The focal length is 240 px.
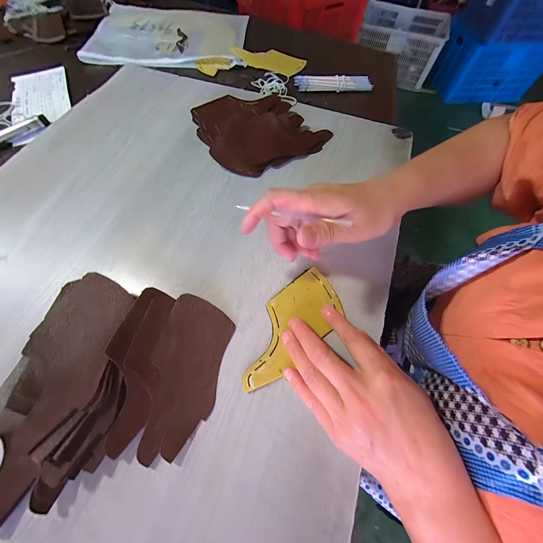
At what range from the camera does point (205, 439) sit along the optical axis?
0.212 metres

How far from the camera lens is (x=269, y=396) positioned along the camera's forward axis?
0.748 ft

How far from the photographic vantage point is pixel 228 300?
0.268m

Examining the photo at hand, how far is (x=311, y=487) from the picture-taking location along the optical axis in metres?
0.200

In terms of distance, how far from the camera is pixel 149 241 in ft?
0.988

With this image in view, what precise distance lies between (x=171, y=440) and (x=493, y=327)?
29.1 centimetres

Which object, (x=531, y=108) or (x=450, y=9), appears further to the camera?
(x=450, y=9)

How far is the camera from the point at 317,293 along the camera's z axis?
270 mm

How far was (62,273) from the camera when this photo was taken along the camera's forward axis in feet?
0.915

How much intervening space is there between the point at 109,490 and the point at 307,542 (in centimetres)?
16.5

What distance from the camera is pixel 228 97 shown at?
39.0 cm

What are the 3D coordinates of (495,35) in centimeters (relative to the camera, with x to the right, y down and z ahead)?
(140.8, -148.5, 148.6)

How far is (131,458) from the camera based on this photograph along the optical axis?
20.6cm

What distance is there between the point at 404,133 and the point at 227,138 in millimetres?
299

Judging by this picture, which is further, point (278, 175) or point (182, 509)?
point (278, 175)

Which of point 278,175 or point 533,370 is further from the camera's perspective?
point 278,175

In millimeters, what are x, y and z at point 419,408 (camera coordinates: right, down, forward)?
(114, 105, 181)

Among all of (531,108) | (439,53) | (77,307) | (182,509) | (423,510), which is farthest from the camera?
(439,53)

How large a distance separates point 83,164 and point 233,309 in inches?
13.04

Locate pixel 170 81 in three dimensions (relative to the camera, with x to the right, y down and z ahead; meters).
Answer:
(-0.196, -0.367, 0.456)

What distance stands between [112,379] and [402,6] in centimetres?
282.4

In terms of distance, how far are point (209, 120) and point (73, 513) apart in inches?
17.89

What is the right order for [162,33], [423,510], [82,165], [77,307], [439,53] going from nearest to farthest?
1. [423,510]
2. [77,307]
3. [82,165]
4. [162,33]
5. [439,53]
